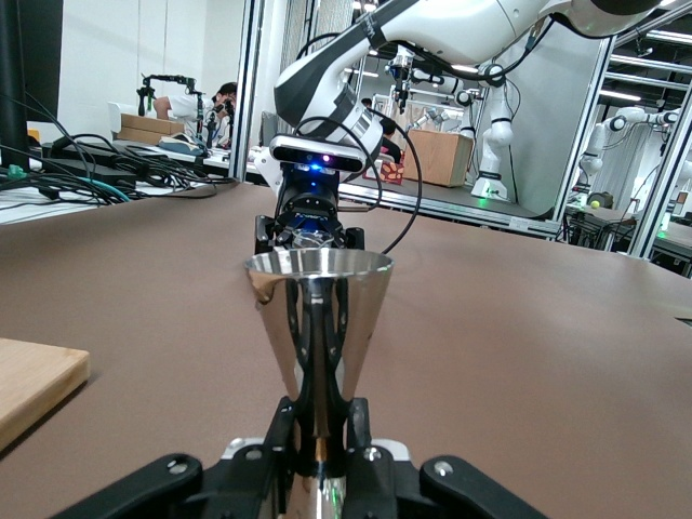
Prompt: Report the depth value at the shiny metal cone-shaped cup at (317, 314).
(1) 54 millimetres (2) 111 millimetres (3) 26 millimetres
Response: 2

Prompt: whats closer to the camera pixel (518, 477) or pixel (484, 186)
(1) pixel (484, 186) (2) pixel (518, 477)
Response: 2

Prompt: What's the depth to pixel (337, 489)?
(1) 125 millimetres (2) 241 millimetres (3) 465 millimetres (4) 899 millimetres
Response: 1

